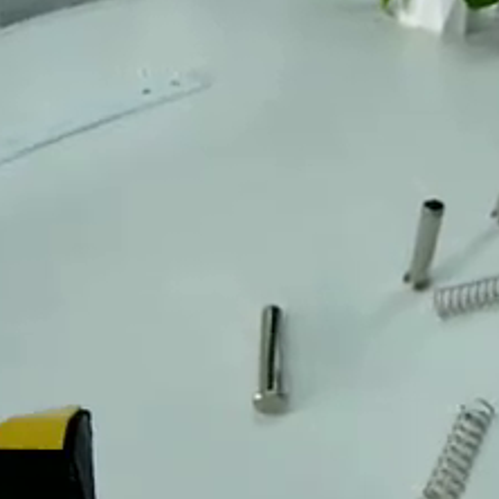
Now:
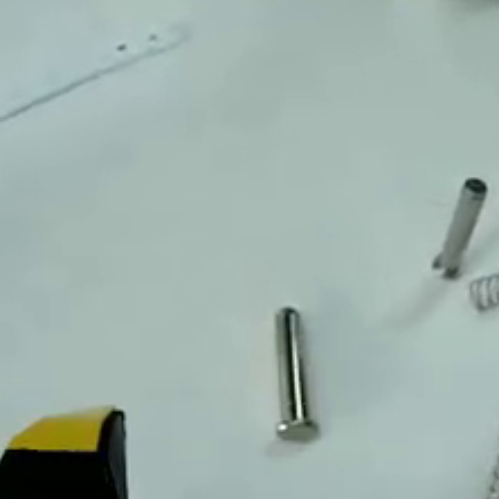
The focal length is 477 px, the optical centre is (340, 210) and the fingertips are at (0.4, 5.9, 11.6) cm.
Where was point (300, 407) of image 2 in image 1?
[276, 386]
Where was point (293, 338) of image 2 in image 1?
[276, 331]
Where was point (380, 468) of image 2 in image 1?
[343, 443]
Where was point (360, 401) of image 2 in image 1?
[332, 388]
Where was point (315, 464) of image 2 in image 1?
[287, 436]
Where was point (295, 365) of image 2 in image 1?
[276, 353]
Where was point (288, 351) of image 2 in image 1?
[271, 342]
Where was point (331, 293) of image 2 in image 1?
[312, 298]
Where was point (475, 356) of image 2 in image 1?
[435, 356]
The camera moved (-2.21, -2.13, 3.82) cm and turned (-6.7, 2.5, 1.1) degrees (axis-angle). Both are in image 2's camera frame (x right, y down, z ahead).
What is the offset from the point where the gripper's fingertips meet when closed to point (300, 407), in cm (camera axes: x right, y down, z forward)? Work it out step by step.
Match in image 1: (276, 386)
Lens distortion: significant, but it mostly cancels in the depth
Without the rotation = (276, 386) rotated by (6.7, -2.5, -1.1) degrees = (260, 327)
Disparity in y = 327 - 407 = -80 px
Pixels from centre = 327 - 210 = 117 px
Depth = (focal length · move down - pixels from centre · move ahead) / disparity = (477 · (-2.13) - 117 · 3.82) / (-80) = (-1016.01 - 446.94) / (-80) = -1462.95 / (-80) = 18.3 cm
Right of the camera ≈ -1.7 cm
Down from the camera ≈ 8.1 cm
From the fingertips = (right, down, depth) - fingertips = (-1.7, 8.1, 18.3) - (0.4, 5.9, 11.6) = (-2.1, 2.2, 6.7) cm
Would closing now pinch that exact spot? no
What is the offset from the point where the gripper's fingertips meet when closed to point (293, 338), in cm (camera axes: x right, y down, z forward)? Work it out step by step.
Match in image 1: (276, 331)
Lens distortion: small
Without the rotation = (276, 331) rotated by (6.7, -2.5, -1.1) degrees = (258, 275)
Disparity in y = 275 - 338 = -63 px
Pixels from centre = 275 - 210 = 65 px
Depth = (focal length · move down - pixels from centre · move ahead) / disparity = (477 · (-2.13) - 65 · 3.82) / (-63) = (-1016.01 - 248.3) / (-63) = -1264.31 / (-63) = 20.1 cm
Right of the camera ≈ -2.1 cm
Down from the camera ≈ 5.6 cm
From the fingertips = (right, down, depth) - fingertips = (-2.1, 5.6, 20.1) - (0.4, 5.9, 11.6) = (-2.5, -0.3, 8.5) cm
Would closing now pinch that exact spot? no
